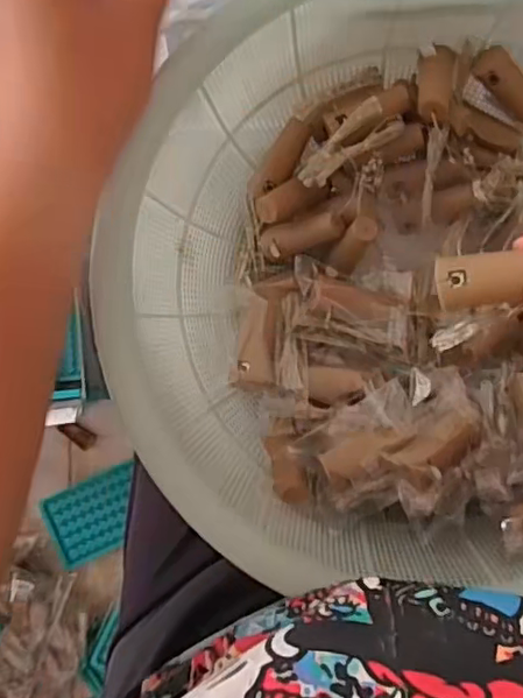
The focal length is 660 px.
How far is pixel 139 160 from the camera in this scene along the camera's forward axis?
0.312 metres

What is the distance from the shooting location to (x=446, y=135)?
367 millimetres

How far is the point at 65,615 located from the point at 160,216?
0.665 m

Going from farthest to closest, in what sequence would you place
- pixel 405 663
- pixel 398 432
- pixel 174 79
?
pixel 398 432
pixel 174 79
pixel 405 663

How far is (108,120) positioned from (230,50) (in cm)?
8.8

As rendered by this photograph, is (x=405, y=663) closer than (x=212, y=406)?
Yes

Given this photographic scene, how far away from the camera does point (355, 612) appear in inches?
10.16

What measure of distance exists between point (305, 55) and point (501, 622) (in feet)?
0.977

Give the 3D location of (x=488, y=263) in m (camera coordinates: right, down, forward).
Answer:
(0.088, -0.033, 0.246)

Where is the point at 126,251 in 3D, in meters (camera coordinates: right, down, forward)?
(-0.064, -0.048, 0.319)

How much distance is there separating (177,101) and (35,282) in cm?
11.5

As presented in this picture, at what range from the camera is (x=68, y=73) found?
244 mm

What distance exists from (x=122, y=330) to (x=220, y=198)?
0.379 ft

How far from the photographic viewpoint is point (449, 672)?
235 millimetres

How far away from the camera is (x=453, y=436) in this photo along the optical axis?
13.03 inches

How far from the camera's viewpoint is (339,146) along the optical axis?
0.357 metres

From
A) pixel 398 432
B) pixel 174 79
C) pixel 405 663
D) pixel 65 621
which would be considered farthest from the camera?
pixel 65 621

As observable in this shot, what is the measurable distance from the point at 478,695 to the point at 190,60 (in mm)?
283

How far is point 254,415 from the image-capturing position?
1.248 ft

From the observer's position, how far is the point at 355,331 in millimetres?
377

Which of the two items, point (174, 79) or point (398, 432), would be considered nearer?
point (174, 79)

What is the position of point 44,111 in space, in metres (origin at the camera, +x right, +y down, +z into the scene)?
(-0.079, -0.088, 0.243)

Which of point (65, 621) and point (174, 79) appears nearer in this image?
point (174, 79)
